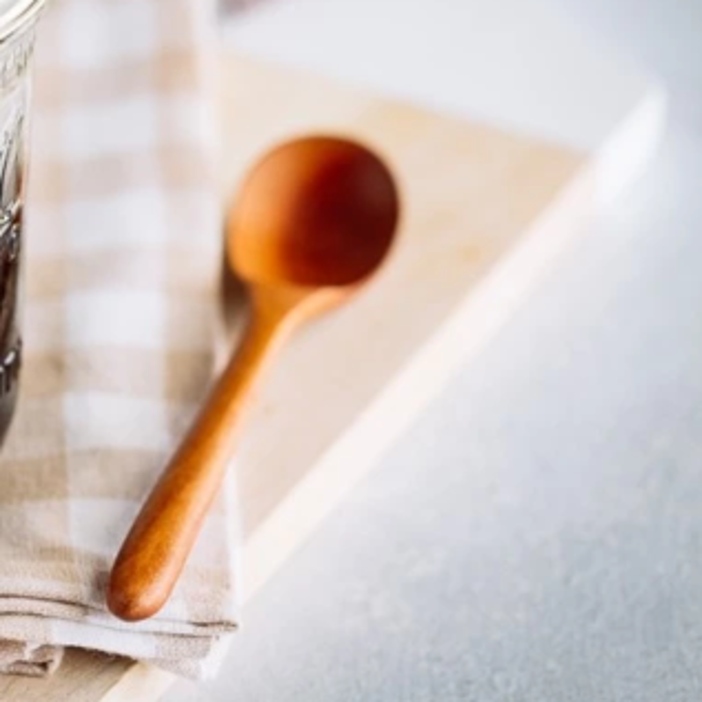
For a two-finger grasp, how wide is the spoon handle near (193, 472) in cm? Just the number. 1.1
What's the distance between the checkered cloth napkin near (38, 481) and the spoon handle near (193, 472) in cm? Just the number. 3.9
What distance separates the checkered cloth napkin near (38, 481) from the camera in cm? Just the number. 60.4
